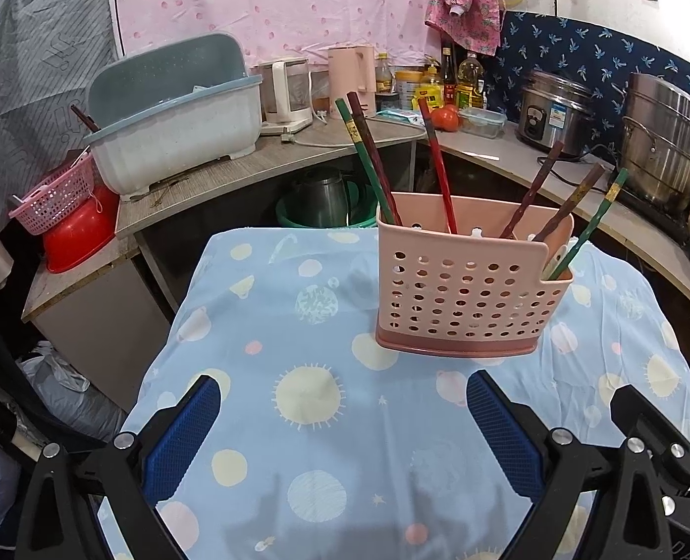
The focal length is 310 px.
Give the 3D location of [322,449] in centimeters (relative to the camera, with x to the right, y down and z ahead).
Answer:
(-1.9, 14.7, 23.4)

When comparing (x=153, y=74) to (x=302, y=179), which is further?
(x=302, y=179)

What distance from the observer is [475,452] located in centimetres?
21.9

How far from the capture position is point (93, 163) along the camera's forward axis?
0.537 metres

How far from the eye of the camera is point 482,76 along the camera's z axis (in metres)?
0.856

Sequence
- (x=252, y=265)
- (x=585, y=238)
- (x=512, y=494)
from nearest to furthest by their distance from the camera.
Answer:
(x=512, y=494) < (x=585, y=238) < (x=252, y=265)

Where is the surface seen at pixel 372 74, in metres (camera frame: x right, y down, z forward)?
(0.082, -0.605, 0.747)

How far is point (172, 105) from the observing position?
44.6cm

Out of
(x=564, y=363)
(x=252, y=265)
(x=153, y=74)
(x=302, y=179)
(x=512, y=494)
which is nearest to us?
(x=512, y=494)

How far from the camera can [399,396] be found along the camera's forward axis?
10.61 inches

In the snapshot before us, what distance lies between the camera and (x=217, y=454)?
0.740 feet

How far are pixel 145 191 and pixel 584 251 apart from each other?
2.796 ft

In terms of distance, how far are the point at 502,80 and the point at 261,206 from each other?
114.3 centimetres

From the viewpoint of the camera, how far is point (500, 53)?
0.886m

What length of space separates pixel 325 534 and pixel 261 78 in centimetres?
76.0

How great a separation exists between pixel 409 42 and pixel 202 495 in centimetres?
143.8

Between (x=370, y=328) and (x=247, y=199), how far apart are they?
0.733m

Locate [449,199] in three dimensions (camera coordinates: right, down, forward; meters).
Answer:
(0.092, -0.072, 0.252)

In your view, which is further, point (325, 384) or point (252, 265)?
point (252, 265)

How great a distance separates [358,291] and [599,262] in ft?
1.281

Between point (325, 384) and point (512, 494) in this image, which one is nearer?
point (512, 494)

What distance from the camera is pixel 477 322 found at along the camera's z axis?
0.265 m

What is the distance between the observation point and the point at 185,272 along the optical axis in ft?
2.848
